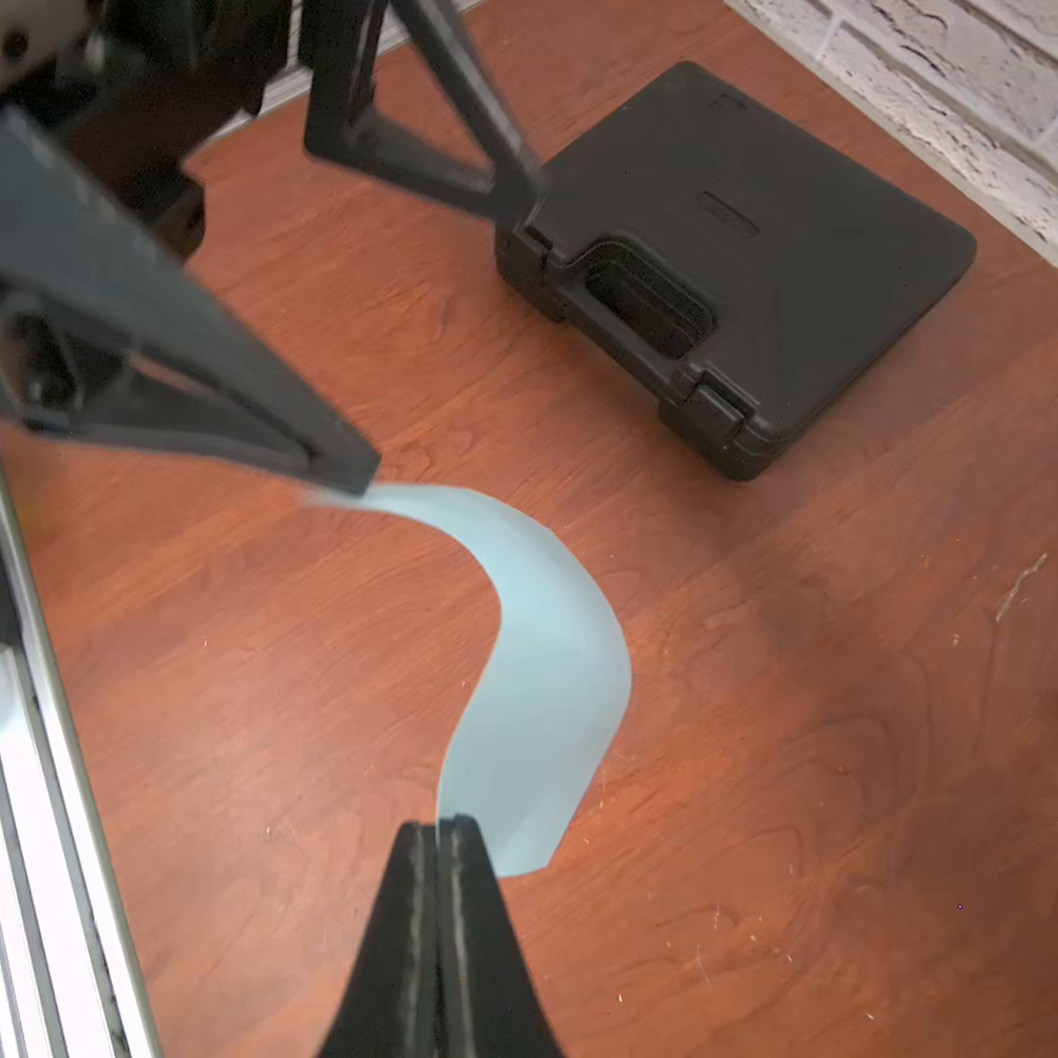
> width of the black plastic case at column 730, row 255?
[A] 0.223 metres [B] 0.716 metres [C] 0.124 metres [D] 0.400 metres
[A] 0.223 metres
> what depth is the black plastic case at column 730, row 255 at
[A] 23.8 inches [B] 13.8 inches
[B] 13.8 inches
